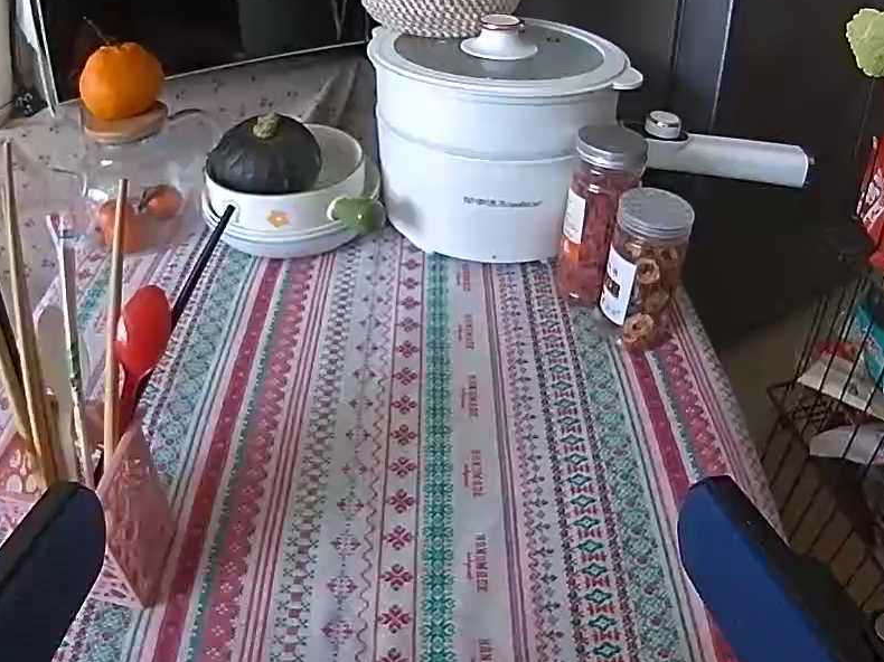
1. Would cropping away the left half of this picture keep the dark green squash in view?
no
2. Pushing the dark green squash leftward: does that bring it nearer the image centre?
no
